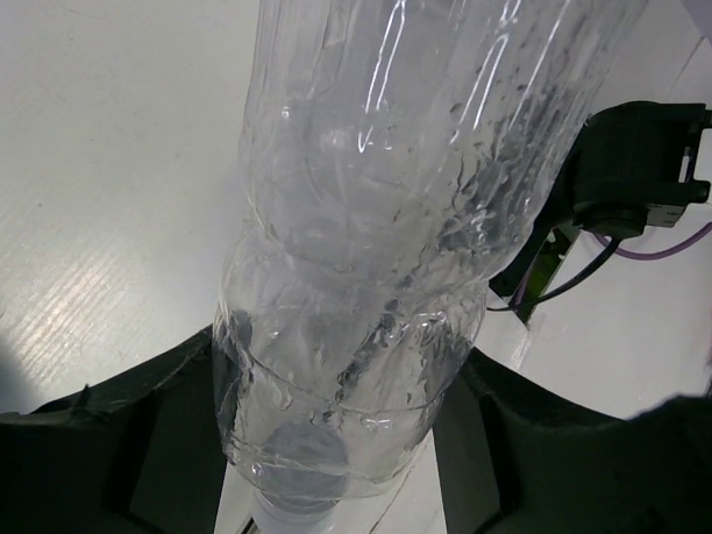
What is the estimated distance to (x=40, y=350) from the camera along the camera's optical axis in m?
0.280

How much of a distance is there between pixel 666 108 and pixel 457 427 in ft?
0.959

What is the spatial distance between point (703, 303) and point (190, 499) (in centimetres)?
63.9

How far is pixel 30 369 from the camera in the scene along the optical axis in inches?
10.97

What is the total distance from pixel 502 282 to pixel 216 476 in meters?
0.336

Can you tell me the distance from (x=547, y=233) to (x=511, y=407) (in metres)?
0.354

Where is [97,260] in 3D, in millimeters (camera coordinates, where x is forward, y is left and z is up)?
(291, 166, 4)

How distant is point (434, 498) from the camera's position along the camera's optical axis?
0.400 meters

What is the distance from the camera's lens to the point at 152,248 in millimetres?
304

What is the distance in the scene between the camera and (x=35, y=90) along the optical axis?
275mm

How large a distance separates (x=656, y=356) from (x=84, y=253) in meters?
0.576

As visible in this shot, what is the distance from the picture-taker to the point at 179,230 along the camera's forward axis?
311mm

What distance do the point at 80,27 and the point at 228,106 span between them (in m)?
0.097

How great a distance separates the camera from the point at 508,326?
42.5 cm

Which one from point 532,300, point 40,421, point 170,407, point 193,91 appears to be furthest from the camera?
point 532,300

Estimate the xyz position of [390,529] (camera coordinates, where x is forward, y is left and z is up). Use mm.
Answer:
(382, -29, -224)

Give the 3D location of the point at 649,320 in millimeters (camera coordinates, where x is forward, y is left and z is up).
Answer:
(508, -330, -60)

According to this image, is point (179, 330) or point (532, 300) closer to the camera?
point (179, 330)

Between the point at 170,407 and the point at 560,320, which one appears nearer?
the point at 170,407

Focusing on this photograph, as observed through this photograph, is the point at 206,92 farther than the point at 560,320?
No

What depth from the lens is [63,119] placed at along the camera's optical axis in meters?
0.281

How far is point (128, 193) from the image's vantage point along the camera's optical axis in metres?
0.297

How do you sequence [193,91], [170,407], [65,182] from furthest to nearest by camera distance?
1. [193,91]
2. [65,182]
3. [170,407]
